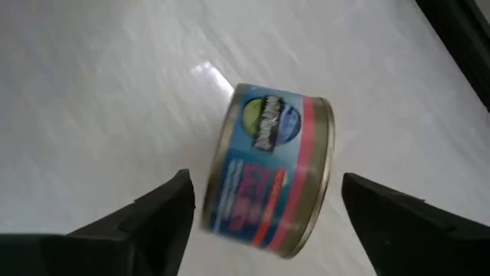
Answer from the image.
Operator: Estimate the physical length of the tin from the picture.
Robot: 6.3 cm
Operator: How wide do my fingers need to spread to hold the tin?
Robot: 4.2 cm
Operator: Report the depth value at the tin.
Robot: 8.8 cm
